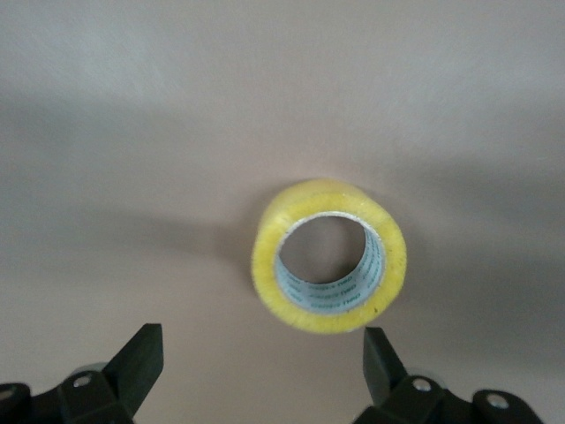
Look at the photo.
Seen from the camera, the tape at 328,256 lies at a depth of 29 cm.
Measured from the camera, point 222,22 is 24 cm away.
Between point 117,328 and point 202,122, the object deeper in the scene is point 117,328.
The camera is separated from point 19,343 by 30 cm.
Point 16,371 appears at a camera distance of 31 cm.
Measured from the camera, point 103,81 is 25 cm away.
Looking through the camera, point 519,26 is about 24 cm away.
